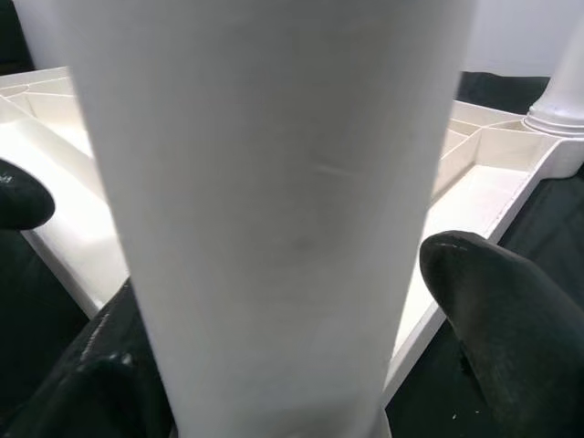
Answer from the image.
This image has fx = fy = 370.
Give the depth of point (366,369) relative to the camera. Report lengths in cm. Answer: Its depth is about 6.3 centimeters.
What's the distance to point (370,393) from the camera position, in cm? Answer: It's about 6.7 centimeters away.
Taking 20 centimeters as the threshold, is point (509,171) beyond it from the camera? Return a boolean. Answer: true
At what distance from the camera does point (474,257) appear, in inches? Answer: About 3.1 inches from the camera.
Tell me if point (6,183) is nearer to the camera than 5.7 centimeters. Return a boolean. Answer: false
